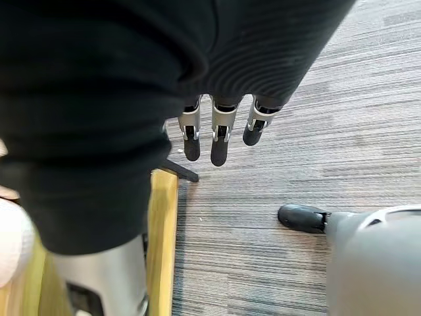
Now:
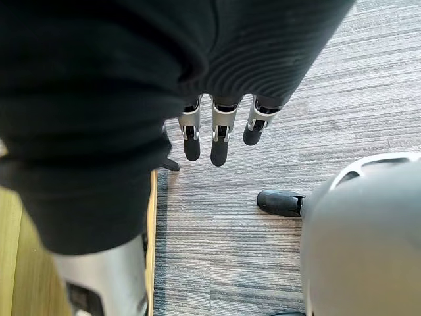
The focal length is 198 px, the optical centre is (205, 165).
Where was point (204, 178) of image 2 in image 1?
[224, 190]
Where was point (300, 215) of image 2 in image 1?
[323, 233]
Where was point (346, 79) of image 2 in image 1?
[374, 94]
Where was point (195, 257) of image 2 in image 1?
[213, 270]
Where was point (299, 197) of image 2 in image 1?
[323, 214]
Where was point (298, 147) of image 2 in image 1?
[321, 162]
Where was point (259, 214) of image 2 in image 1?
[280, 229]
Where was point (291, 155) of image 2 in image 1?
[315, 169]
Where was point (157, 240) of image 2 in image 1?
[176, 250]
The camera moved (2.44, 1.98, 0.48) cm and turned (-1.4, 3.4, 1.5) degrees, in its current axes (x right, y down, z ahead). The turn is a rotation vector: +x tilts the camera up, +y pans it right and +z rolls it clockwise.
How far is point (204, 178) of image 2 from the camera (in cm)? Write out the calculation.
Same point in image 1: (224, 190)
Lens distortion: small
Corrected for the turn = (224, 190) rotated by (1.4, -3.4, -1.5) degrees = (213, 185)
Shift in x = 213 - 204 = 9 px, too small to triangulate
Depth ≈ 59.9 cm
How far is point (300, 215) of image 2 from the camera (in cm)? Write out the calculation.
Same point in image 1: (323, 233)
Lens distortion: small
Corrected for the turn = (323, 233) rotated by (1.4, -3.4, -1.5) degrees = (308, 223)
Shift in x = 308 - 300 = 8 px, too small to triangulate
Depth ≈ 49.4 cm
